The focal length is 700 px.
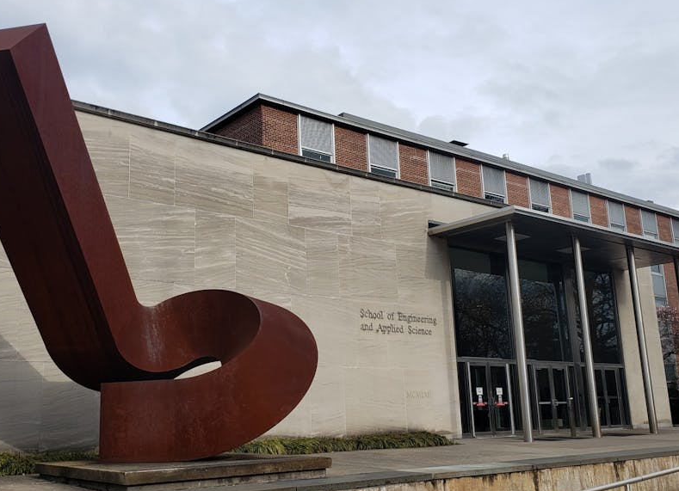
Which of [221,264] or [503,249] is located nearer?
[221,264]

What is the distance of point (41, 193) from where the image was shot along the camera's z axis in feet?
27.0

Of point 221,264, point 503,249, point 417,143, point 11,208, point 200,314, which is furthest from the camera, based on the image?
point 417,143

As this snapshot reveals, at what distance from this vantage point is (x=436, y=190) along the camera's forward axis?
70.8 ft

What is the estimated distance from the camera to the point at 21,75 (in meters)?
7.47

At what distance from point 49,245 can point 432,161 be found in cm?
2186

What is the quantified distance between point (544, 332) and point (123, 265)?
18185 mm

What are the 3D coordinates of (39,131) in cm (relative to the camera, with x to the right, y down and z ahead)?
(-339, -129, 783)

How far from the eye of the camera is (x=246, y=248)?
16808 millimetres

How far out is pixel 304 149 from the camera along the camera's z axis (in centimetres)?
2438

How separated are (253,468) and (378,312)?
34.4 feet

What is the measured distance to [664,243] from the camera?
24105 mm

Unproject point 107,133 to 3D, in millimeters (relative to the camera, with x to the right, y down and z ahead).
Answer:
(-5063, -2439, 15151)

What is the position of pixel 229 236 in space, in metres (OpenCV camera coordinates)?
(-2.61, -0.20, 16.57)

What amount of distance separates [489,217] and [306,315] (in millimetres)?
5890

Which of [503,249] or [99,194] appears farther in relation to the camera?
[503,249]

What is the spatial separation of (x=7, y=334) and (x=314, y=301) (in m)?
7.36

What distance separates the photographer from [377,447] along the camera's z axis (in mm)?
17067

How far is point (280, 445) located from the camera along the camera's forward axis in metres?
15.1

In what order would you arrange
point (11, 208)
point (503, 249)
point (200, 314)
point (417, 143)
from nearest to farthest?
point (11, 208)
point (200, 314)
point (503, 249)
point (417, 143)

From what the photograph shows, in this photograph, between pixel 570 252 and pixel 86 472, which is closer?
pixel 86 472

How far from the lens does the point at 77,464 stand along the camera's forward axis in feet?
30.5

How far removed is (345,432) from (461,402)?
4775 mm
